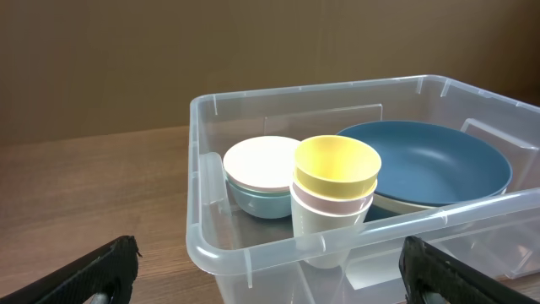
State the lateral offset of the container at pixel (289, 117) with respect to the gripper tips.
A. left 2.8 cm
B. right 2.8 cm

B

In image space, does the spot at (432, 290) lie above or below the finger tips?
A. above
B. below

B

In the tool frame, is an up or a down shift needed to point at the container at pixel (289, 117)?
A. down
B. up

A

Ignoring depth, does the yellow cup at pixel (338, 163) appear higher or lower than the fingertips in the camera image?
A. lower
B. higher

B

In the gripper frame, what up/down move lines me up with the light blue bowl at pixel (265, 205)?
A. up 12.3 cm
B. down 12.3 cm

B

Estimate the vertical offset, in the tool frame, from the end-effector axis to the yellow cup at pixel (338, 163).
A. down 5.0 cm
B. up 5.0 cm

A

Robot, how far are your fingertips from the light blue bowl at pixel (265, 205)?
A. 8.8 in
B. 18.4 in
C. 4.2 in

A

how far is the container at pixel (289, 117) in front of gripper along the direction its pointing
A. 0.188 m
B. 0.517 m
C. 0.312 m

C

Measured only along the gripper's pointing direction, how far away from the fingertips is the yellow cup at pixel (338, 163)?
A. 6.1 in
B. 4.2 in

A

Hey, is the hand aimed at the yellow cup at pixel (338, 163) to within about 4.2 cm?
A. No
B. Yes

A

